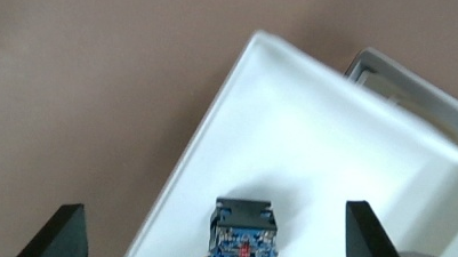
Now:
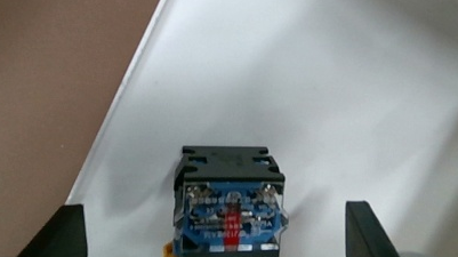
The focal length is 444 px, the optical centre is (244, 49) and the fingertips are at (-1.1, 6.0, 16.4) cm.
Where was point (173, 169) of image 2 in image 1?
[210, 213]
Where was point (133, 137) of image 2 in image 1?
[188, 192]
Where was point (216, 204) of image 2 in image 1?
[234, 241]
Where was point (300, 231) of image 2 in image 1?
out of view
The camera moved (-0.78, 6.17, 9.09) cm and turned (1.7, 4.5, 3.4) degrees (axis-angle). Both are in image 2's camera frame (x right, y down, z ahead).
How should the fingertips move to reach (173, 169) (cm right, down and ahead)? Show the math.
In image 1: (210, 213)
Lens distortion: small
Corrected for the turn = (210, 213) rotated by (-1.7, -4.5, -3.4) degrees = (184, 232)
Shift in y = 232 - 169 = 63 px
Pixels from centre = 232 - 49 = 183 px
Depth = (focal length · move down - pixels from centre · move ahead) / shift = (444 · 6.17 - 183 · 9.09) / 63 = (2739.48 - 1663.47) / 63 = 1076.01 / 63 = 17.1 cm
Right of the camera = (x - centre x) · depth / focal length = (173 - 244) · 17.1 / 444 = -2.7 cm
Down from the camera = (y - centre y) · depth / focal length = (169 - 49) · 17.1 / 444 = 4.6 cm
From the fingertips = (right, down, depth) - fingertips = (-2.7, 4.6, 17.1) - (-1.1, 6.0, 16.4) = (-1.6, -1.4, 0.7) cm
If I closed now, would that point be between the fingertips? maybe
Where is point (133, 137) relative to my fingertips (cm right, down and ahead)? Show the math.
In image 1: (188, 192)
Lens distortion: small
Corrected for the turn = (188, 192) rotated by (-1.7, -4.5, -3.4) degrees = (161, 213)
Shift in y = 213 - 137 = 76 px
Pixels from centre = 213 - 49 = 164 px
Depth = (focal length · move down - pixels from centre · move ahead) / shift = (444 · 6.17 - 164 · 9.09) / 76 = (2739.48 - 1490.76) / 76 = 1248.72 / 76 = 16.4 cm
Right of the camera = (x - centre x) · depth / focal length = (133 - 244) · 16.4 / 444 = -4.1 cm
Down from the camera = (y - centre y) · depth / focal length = (137 - 49) · 16.4 / 444 = 3.3 cm
From the fingertips = (right, down, depth) - fingertips = (-4.1, 3.3, 16.4) - (-1.1, 6.0, 16.4) = (-3.0, -2.7, 0.0) cm
If I closed now, would that point be between the fingertips? no
